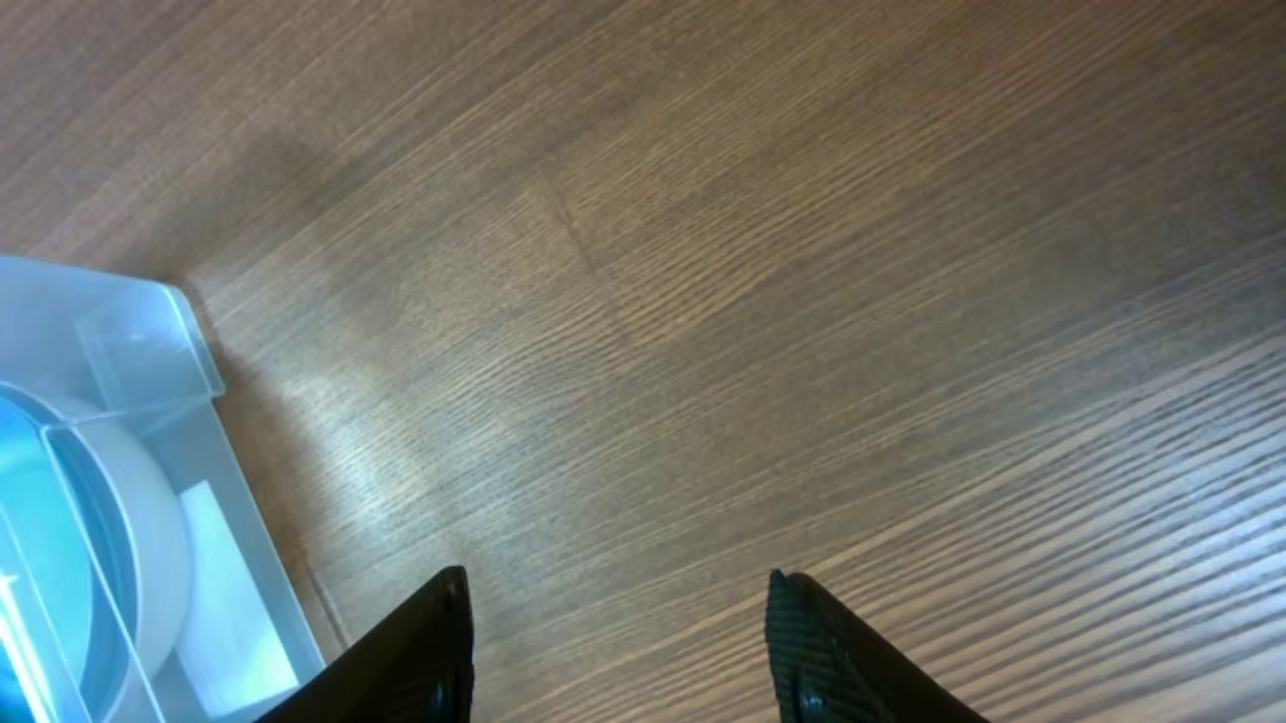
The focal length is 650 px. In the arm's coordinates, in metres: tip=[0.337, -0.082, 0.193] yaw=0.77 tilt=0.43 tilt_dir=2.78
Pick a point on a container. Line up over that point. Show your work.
Container: pixel (153, 625)
Spot straight below the gripper: (725, 417)
Offset right in the picture ~ -0.266 m
Offset up in the picture ~ -0.102 m
Picture right, in the arm's axes = (cos(yaw), sin(yaw)) = (cos(0.77), sin(0.77)) = (0.718, 0.696)
Picture up, in the arm's axes = (-sin(yaw), cos(yaw)) = (-0.696, 0.718)
Move = offset right * picture right + offset up * picture up = -0.266 * (0.718, 0.696) + (-0.102) * (-0.696, 0.718) = (-0.120, -0.258) m
Goal = tip + move = (0.337, -0.082) + (-0.120, -0.258) = (0.217, -0.340) m
Length of the move = sqrt((-0.120)**2 + (-0.258)**2) = 0.285 m
Lined up to begin with (within 0.02 m)? 0.285 >= 0.02, so no
